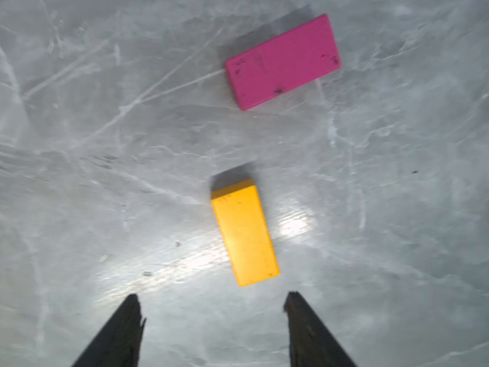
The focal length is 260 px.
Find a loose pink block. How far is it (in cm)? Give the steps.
Position in the image: (284, 61)
Edges: (230, 86), (334, 39)
Size in pixels = sqrt((334 - 230)^2 + (86 - 39)^2) = 114 px
True size: about 6.2 cm
Depth = focal length * true size / size in pixels = 260 * 6.2 / 114 = 14.1 cm
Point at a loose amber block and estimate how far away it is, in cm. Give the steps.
Position in the image: (244, 234)
Edges: (231, 186), (259, 281)
Size in pixels = sqrt((259 - 231)^2 + (281 - 186)^2) = 99 px
True size: about 6.2 cm
Depth = focal length * true size / size in pixels = 260 * 6.2 / 99 = 16.3 cm
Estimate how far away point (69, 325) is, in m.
0.19
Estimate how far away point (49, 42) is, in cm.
15.4
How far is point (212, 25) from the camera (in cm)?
15.4
